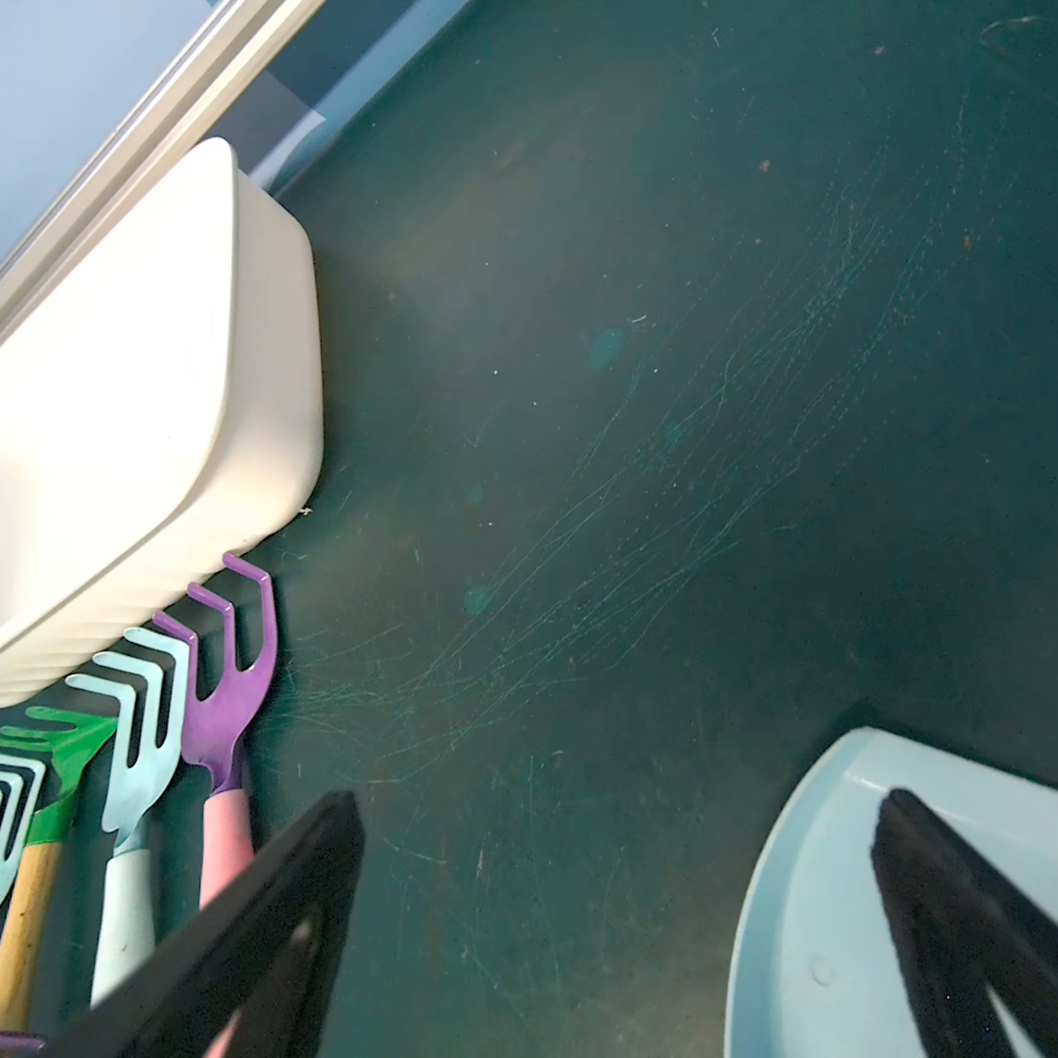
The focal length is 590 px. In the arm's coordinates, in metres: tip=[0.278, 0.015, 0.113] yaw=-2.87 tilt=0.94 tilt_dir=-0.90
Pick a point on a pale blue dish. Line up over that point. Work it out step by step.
Pale blue dish: at (811, 868)
Spot straight below the gripper: (765, 810)
Gap right in the image ~ 0.013 m
Gap up in the image ~ -0.013 m
Image right, in the arm's axes = (cos(yaw), sin(yaw)) = (cos(-2.87), sin(-2.87)) = (-0.963, -0.268)
Image up, in the arm's axes = (-sin(yaw), cos(yaw)) = (0.268, -0.963)
Move = gap right * image right + gap up * image up = 0.013 * (-0.963, -0.268) + (-0.013) * (0.268, -0.963) = (-0.016, 0.009) m
Goal = tip + move = (0.278, 0.015) + (-0.016, 0.009) = (0.262, 0.024) m
Distance to move = sqrt((-0.016)**2 + 0.009**2) = 0.018 m
Lined up before the move (within 0.02 m)? 0.018 < 0.02, so yes
